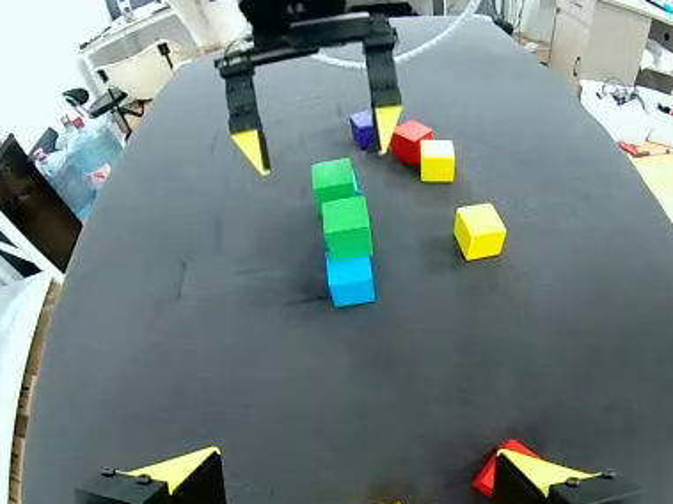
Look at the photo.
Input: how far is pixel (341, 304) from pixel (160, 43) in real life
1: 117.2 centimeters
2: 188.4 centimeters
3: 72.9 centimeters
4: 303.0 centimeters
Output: 2
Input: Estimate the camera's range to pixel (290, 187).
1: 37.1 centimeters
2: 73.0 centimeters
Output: 1
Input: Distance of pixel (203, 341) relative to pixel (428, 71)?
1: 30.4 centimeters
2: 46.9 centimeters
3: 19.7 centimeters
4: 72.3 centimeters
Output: 2
